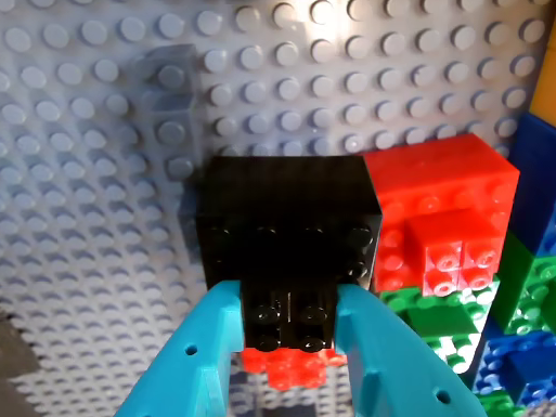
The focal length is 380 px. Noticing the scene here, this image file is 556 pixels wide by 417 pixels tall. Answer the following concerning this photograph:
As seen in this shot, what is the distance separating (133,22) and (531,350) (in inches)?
5.36

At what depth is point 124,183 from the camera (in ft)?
0.31

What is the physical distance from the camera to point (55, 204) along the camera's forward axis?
94mm

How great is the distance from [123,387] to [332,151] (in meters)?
0.12

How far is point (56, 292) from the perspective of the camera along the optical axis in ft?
0.37

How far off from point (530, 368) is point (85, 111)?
0.446 feet

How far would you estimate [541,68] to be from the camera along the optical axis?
84 mm

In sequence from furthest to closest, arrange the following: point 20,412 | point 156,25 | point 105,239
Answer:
point 20,412
point 105,239
point 156,25

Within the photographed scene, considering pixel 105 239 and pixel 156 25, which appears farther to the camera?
pixel 105 239

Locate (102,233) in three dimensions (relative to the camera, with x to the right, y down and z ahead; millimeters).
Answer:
(-47, 7, 102)

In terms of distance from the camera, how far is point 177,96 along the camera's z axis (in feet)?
0.24

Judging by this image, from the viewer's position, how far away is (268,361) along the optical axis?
0.10m

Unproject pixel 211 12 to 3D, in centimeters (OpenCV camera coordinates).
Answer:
(-1.3, -3.8, 7.2)

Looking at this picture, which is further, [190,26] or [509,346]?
[509,346]

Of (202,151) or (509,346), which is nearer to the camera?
(202,151)

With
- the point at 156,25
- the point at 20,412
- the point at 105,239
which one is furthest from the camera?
the point at 20,412

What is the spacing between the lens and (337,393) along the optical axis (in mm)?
159

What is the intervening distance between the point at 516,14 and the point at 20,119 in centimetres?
10.7

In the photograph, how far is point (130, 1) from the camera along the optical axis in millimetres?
70

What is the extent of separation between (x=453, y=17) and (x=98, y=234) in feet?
0.33

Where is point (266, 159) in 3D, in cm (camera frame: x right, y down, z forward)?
(-0.3, -1.2, 9.0)

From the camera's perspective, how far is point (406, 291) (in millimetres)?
97

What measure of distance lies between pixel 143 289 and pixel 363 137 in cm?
7.8
